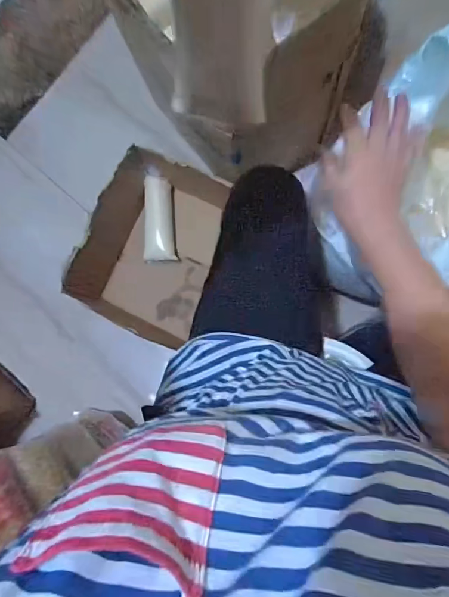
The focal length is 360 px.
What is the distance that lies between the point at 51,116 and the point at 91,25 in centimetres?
25.4

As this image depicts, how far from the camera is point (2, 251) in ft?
3.150

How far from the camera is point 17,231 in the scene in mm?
989

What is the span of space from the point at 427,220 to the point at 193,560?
63.9cm

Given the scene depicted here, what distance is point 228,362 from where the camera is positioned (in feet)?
1.424

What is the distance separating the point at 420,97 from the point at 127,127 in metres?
0.851

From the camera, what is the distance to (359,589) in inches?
5.94

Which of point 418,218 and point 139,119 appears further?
point 139,119

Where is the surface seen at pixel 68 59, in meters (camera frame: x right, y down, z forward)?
(-0.412, -0.630, 0.989)

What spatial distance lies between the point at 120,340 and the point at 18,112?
2.114 feet

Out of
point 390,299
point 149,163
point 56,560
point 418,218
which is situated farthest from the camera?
point 149,163

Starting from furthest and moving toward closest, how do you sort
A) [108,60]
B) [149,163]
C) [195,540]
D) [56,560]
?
1. [108,60]
2. [149,163]
3. [195,540]
4. [56,560]

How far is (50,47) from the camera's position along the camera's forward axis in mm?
947

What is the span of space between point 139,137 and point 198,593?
1.160m

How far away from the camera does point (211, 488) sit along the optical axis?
0.637ft

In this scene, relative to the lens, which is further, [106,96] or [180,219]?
[106,96]

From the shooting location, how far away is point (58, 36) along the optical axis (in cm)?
94.6

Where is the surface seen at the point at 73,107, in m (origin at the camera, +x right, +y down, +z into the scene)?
(-0.418, -0.526, 1.029)

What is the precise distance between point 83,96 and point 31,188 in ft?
0.953

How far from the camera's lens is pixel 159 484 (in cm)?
18.7

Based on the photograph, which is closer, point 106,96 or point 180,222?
point 180,222

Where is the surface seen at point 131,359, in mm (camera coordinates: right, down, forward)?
(-236, 157, 916)

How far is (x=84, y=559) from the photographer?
0.153 metres
